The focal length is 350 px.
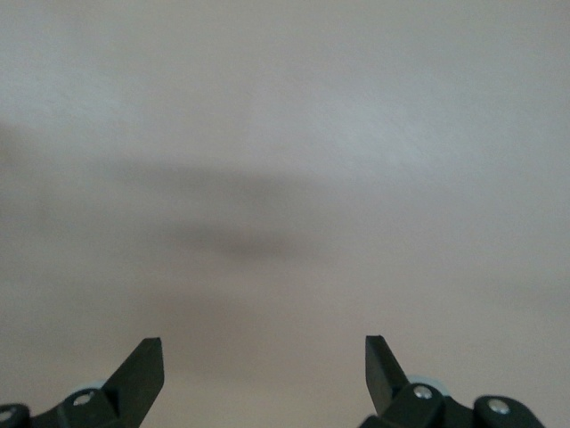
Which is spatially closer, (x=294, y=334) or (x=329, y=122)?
(x=329, y=122)

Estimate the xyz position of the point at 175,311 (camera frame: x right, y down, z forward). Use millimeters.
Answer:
(-168, 145, 520)

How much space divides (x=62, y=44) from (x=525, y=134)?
621mm

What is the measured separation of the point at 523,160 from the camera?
43.7cm

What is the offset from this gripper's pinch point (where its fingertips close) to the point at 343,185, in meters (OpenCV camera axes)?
(0.086, -0.101, 0.300)

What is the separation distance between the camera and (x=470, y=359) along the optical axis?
491 millimetres

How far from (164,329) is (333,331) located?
25.8 cm

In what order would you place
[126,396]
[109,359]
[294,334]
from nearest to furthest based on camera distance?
[126,396]
[294,334]
[109,359]

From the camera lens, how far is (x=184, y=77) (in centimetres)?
45.7

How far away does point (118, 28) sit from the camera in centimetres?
45.3

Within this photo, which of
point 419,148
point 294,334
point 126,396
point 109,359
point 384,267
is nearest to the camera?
point 126,396

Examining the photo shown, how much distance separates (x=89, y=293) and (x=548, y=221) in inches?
26.08

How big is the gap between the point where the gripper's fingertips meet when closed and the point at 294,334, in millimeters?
365

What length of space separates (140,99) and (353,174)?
0.306 metres

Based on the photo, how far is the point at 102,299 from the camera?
20.79 inches

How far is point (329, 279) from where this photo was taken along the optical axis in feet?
1.603

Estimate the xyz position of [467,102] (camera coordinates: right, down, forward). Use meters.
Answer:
(0.227, -0.143, 0.431)

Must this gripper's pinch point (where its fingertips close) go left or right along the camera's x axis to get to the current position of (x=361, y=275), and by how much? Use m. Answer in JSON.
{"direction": "right", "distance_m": 0.114}

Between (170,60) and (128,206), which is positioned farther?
(128,206)

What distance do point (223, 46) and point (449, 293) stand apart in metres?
0.451

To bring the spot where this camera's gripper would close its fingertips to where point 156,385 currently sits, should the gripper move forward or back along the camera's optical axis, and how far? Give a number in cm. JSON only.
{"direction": "back", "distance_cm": 2.2}

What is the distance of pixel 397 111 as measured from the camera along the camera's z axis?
441 mm

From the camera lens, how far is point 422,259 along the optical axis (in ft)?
1.547

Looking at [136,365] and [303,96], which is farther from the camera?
[303,96]

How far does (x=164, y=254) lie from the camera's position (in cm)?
50.5

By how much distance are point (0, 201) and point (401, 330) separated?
624 mm

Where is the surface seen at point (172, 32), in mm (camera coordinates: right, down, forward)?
(-150, -239, 448)
